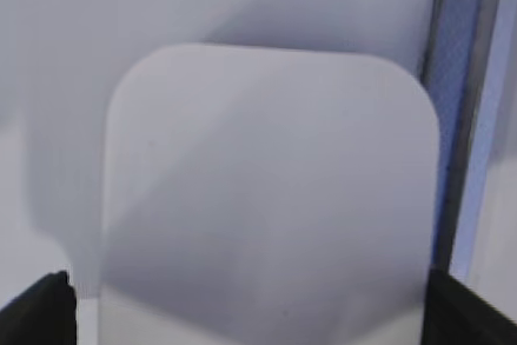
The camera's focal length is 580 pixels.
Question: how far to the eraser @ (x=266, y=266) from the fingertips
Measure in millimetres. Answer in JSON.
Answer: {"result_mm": 15}

